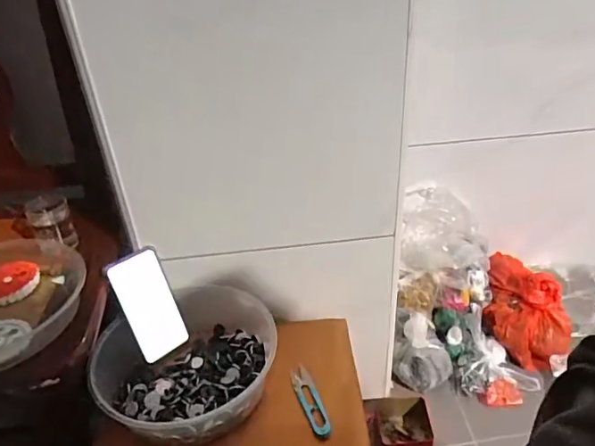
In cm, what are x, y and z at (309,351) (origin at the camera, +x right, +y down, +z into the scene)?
(1.8, 19.3, 74.6)

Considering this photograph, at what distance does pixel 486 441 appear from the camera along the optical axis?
35.03 inches

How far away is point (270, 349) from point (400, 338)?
1.276 ft

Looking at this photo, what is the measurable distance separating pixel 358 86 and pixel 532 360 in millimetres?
659

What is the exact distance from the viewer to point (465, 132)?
1.02m

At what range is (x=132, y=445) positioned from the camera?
63.3 cm

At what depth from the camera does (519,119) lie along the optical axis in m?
1.13

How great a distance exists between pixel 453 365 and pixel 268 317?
0.47 meters

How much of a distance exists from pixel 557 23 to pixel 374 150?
1.418 ft

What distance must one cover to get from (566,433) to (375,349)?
56.1cm

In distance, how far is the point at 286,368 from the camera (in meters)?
0.71

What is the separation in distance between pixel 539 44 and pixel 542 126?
8.61 inches

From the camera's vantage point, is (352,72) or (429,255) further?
(429,255)

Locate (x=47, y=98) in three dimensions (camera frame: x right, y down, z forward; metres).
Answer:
(-0.389, -0.194, 0.800)

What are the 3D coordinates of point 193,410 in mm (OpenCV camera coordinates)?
(-132, 239, 642)

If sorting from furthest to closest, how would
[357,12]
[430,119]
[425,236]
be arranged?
[425,236] → [430,119] → [357,12]

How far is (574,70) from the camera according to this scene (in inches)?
40.51

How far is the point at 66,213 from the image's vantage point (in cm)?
73.6

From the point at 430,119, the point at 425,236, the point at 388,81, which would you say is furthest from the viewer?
the point at 425,236

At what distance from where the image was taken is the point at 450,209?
1.05 metres

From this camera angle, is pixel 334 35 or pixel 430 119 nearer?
pixel 334 35

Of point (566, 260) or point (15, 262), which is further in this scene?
point (566, 260)

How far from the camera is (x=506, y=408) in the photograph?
0.93 m
